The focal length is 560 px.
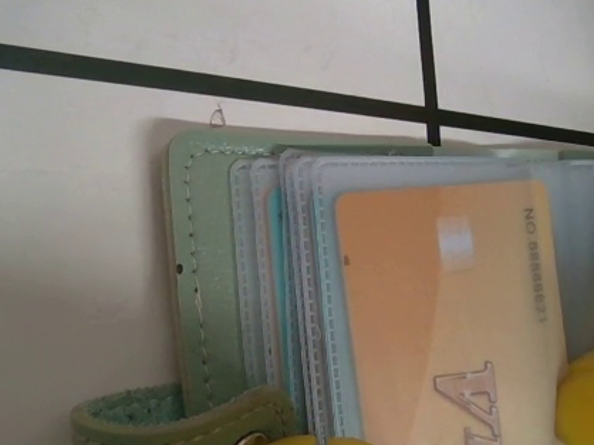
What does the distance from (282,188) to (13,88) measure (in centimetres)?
4.4

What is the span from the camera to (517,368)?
0.114 m

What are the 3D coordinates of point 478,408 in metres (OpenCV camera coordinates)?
(0.036, 0.037, 0.108)

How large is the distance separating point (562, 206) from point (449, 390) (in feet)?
0.178

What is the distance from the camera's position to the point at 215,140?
101 millimetres

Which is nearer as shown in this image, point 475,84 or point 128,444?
point 128,444

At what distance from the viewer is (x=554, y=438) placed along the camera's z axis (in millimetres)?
117

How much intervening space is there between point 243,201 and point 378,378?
0.129ft

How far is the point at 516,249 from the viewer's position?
11.8 cm

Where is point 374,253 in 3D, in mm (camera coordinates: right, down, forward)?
(14, 6, 102)

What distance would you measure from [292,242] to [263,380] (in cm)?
2.4

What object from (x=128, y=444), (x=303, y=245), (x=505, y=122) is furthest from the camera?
(x=505, y=122)

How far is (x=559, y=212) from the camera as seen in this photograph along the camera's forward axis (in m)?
0.129

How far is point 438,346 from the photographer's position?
0.345ft

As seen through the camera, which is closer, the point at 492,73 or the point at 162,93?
the point at 162,93

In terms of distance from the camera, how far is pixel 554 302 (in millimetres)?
122

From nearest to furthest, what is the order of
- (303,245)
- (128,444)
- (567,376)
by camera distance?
(128,444)
(303,245)
(567,376)

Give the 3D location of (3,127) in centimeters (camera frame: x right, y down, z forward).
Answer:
(-4.4, -1.4, 8.7)

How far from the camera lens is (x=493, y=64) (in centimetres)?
14.1

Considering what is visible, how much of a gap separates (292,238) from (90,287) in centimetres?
3.4

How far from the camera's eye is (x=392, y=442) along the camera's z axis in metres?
0.097
